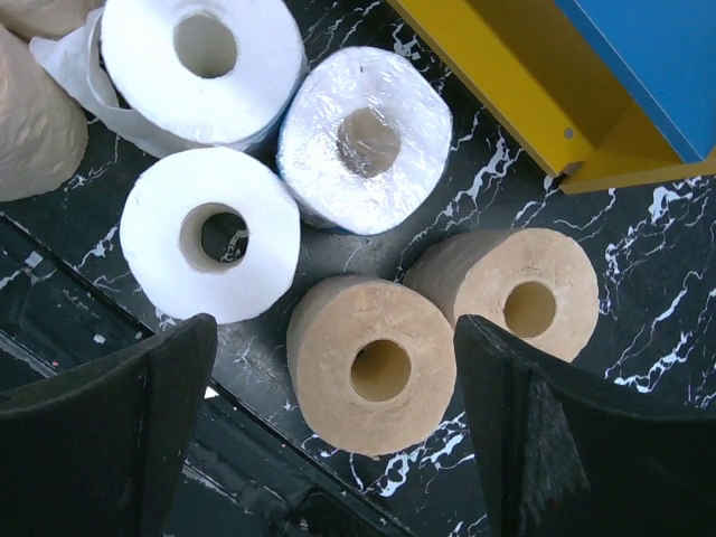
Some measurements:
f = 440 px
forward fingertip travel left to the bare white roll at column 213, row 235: 6.6 inches
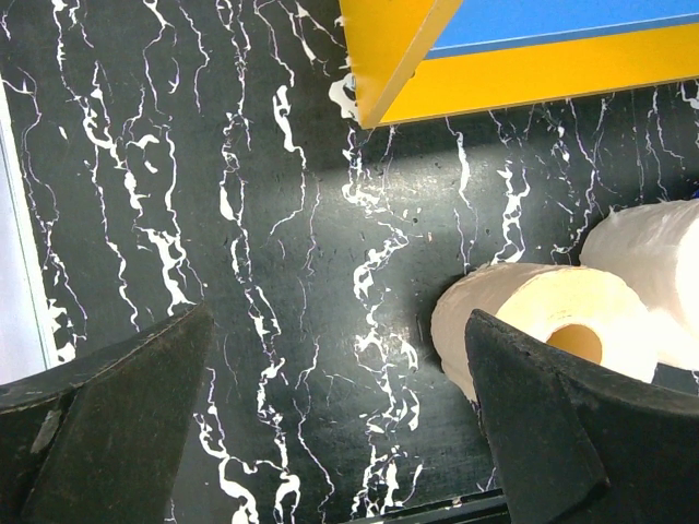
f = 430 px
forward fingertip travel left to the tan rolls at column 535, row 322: 2.3 inches
